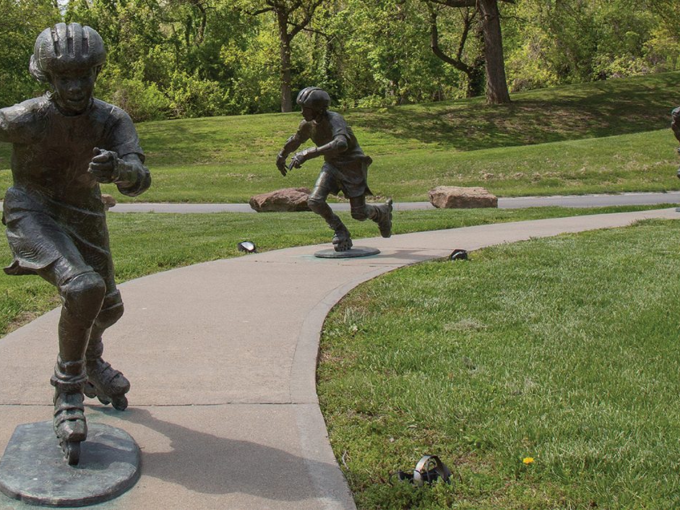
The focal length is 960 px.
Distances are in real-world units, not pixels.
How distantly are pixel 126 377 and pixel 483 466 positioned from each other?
2.22 m

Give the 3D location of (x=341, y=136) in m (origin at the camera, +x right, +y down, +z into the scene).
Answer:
(0.01, -1.21, 9.77)

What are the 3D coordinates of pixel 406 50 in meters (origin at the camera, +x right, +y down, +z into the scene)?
(2.35, -7.26, 34.23)

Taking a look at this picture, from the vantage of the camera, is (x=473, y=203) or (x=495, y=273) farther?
(x=473, y=203)

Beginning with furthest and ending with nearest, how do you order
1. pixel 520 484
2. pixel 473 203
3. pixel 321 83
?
pixel 321 83, pixel 473 203, pixel 520 484

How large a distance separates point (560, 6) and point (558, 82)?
21.7 meters

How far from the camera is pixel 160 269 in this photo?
383 inches

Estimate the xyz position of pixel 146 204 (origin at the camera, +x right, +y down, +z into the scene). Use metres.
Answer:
(-4.18, -1.08, 20.57)

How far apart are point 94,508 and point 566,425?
211 cm

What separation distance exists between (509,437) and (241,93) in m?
43.6

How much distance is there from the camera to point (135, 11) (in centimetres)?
4783

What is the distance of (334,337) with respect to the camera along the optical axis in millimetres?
6416

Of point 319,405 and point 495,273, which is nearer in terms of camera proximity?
point 319,405

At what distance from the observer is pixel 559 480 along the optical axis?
12.5 ft

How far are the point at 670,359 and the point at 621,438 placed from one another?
60.5 inches

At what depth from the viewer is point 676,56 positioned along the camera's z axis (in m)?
58.9

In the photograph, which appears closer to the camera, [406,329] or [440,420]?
[440,420]

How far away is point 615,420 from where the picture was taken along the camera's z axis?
4445mm

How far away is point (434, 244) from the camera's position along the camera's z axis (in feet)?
37.3

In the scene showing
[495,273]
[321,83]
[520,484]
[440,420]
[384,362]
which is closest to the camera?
[520,484]

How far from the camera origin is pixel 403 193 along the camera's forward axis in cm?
2253

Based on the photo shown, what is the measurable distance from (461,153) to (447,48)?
69.4 ft

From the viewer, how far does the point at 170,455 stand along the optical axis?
420 centimetres
